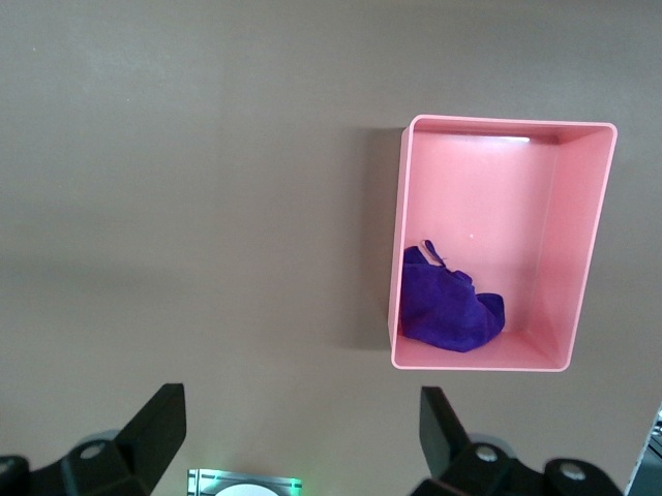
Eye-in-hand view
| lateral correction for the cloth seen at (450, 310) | Right |
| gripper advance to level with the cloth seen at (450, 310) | 0.392 meters |
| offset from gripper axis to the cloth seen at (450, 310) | 0.179 meters right, 0.072 meters down |
